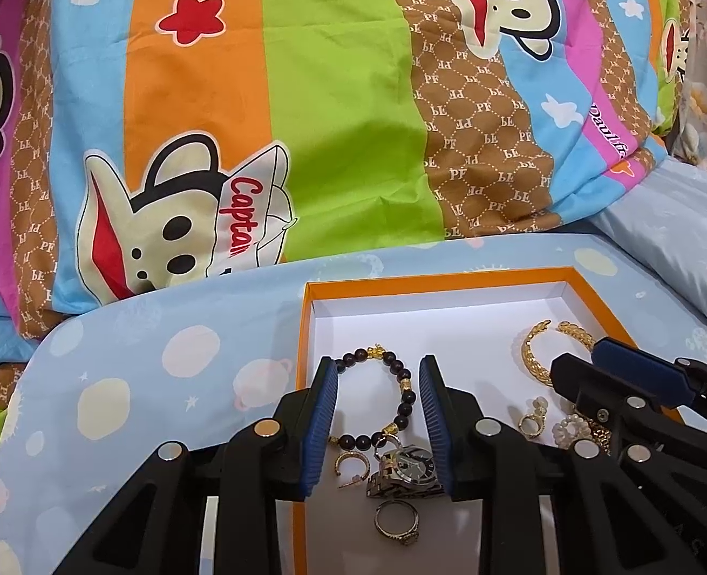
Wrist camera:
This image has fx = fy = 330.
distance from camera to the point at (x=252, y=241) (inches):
11.3
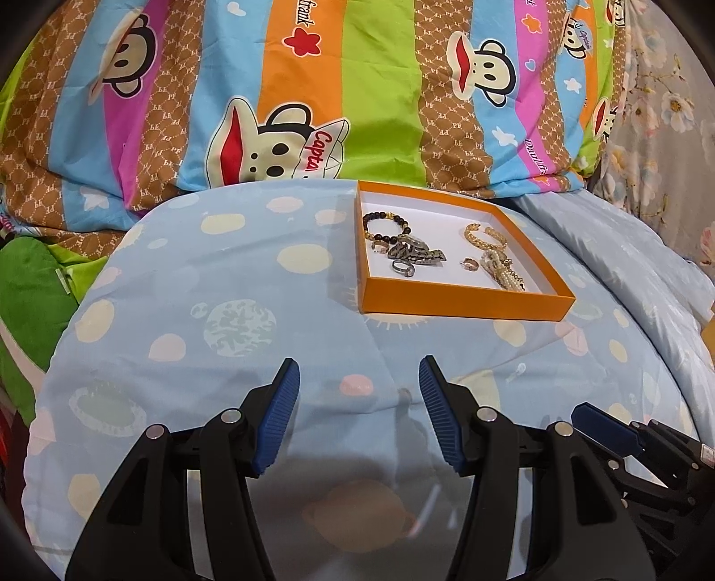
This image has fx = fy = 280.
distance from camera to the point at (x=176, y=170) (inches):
12.4
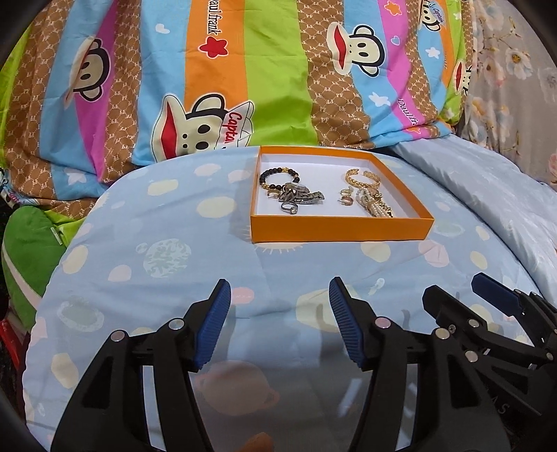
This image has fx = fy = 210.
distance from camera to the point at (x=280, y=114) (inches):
16.4
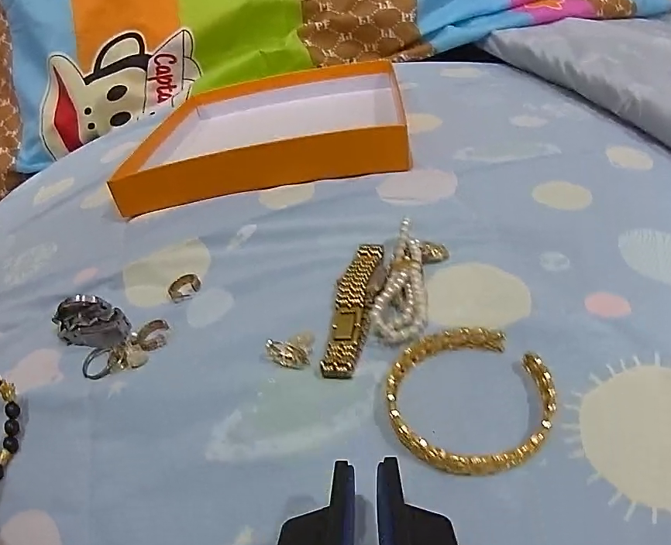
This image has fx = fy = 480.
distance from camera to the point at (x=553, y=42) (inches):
17.3
